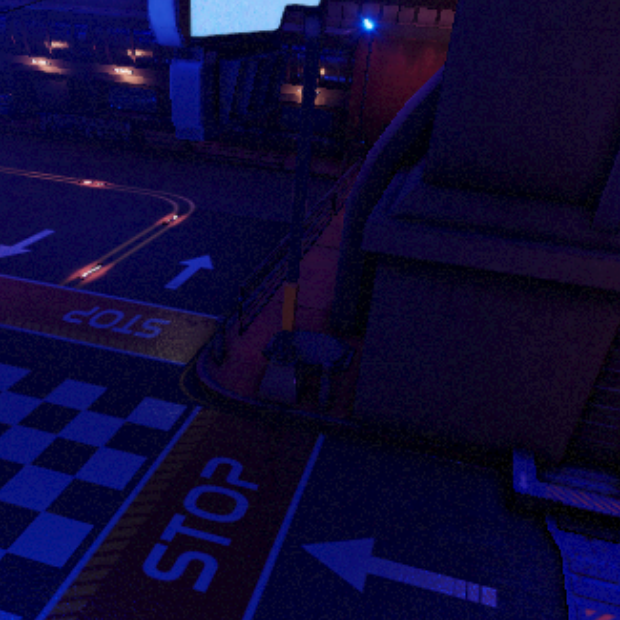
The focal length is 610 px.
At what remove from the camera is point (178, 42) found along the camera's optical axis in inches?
215

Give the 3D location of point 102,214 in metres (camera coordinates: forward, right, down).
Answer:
(22.87, -7.67, -3.28)

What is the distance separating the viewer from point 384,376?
1136cm

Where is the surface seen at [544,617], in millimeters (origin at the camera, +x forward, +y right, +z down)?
(8232, 3325, 4375)

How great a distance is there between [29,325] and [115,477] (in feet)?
20.9

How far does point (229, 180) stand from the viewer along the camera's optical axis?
28.9 meters

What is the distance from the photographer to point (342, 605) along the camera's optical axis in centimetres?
801

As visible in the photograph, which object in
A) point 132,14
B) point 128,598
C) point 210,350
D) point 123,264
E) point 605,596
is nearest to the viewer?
point 128,598

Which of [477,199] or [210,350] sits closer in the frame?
[477,199]

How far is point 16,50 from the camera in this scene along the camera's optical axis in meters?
36.8

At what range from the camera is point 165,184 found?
89.8 ft

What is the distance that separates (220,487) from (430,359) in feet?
14.2

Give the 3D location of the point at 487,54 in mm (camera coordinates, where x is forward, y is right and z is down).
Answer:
(9598, 2429, -3430)

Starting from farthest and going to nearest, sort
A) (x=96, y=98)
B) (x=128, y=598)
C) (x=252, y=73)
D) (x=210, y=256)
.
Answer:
(x=96, y=98), (x=210, y=256), (x=128, y=598), (x=252, y=73)

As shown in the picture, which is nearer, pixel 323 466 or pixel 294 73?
pixel 323 466

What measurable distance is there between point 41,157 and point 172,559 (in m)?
26.1

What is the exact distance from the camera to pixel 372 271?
15.0 metres

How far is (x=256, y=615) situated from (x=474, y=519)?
13.7 ft

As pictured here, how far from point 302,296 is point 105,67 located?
2425 cm

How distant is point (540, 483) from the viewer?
10337 millimetres

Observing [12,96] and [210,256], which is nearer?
[210,256]

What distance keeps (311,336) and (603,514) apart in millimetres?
7412

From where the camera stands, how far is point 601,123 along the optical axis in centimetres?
957
